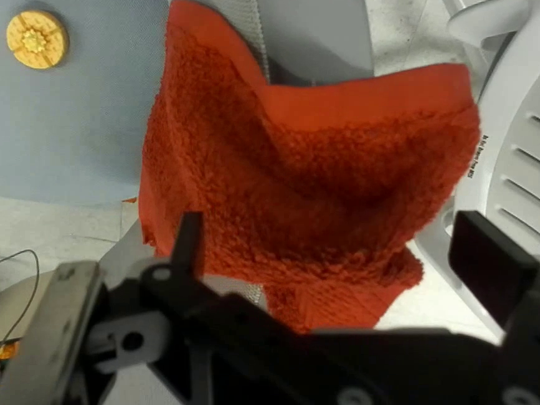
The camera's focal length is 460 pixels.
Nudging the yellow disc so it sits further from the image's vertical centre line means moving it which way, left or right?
left
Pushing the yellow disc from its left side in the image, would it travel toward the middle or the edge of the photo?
the middle
